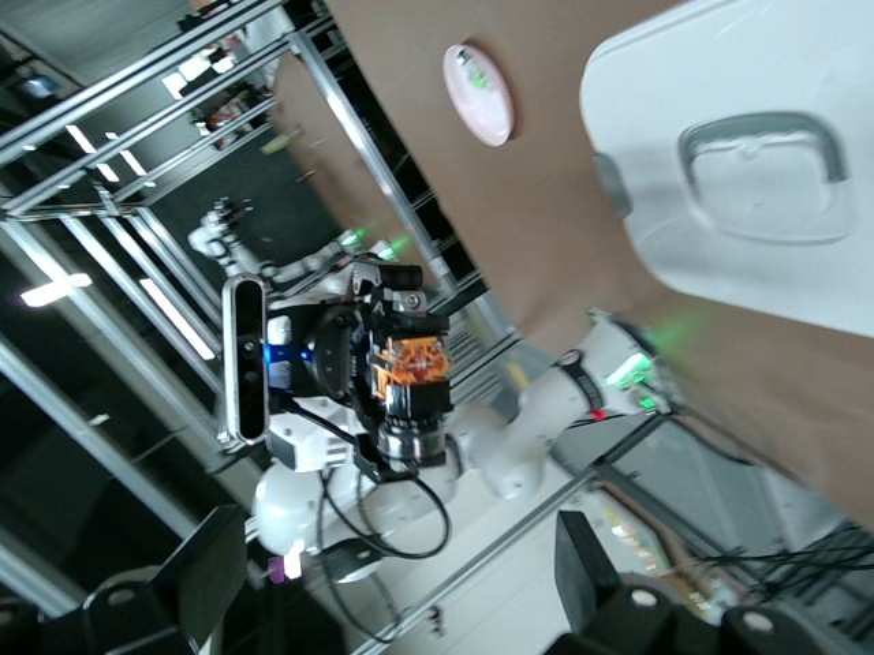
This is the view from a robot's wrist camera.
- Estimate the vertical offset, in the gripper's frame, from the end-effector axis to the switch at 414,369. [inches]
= up 1.2
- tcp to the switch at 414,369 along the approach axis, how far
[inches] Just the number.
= 3.4
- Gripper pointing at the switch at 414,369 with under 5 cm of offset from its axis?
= yes
